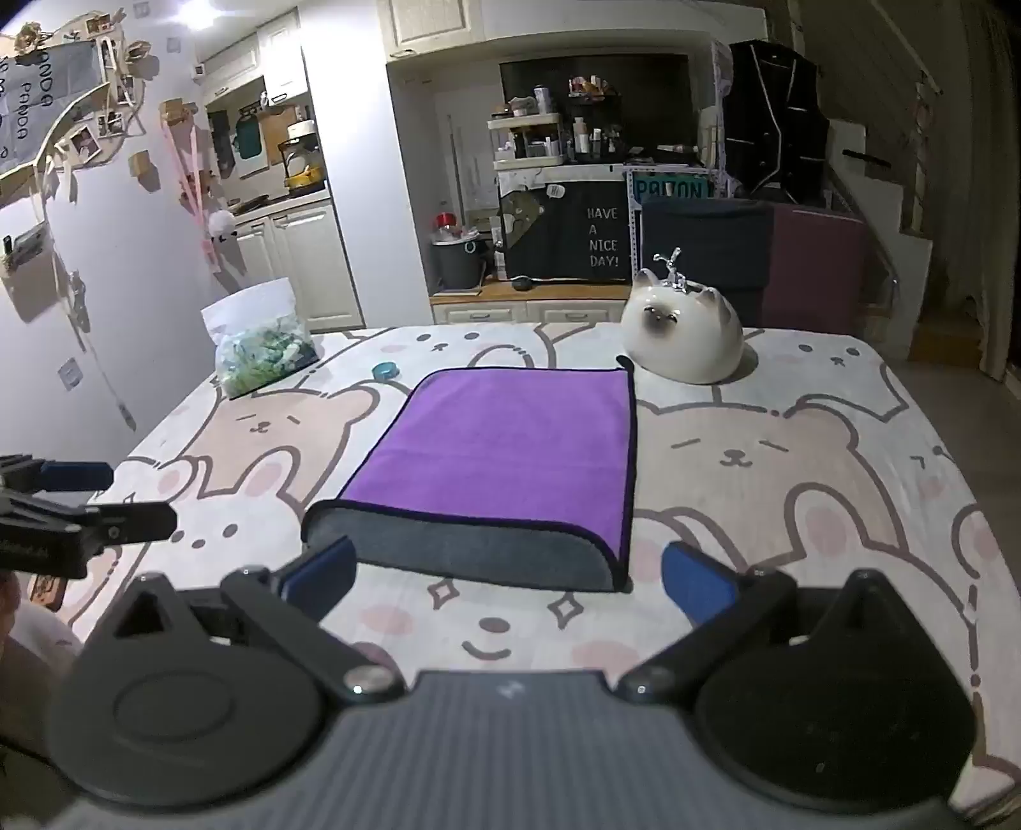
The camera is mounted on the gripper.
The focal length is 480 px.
Question: Exceeds 3 centimetres in width: the grey underside at 522,557? Reply YES or NO.
Answer: YES

Question: Tell me which of the grey underside at 522,557 and the small teal tape roll at 388,370 sits nearer to the lens.
Answer: the grey underside

Question: From where this photo was taken, how far away is the bear-print table cover at 806,465? Roughly is fine.
Answer: 43 centimetres

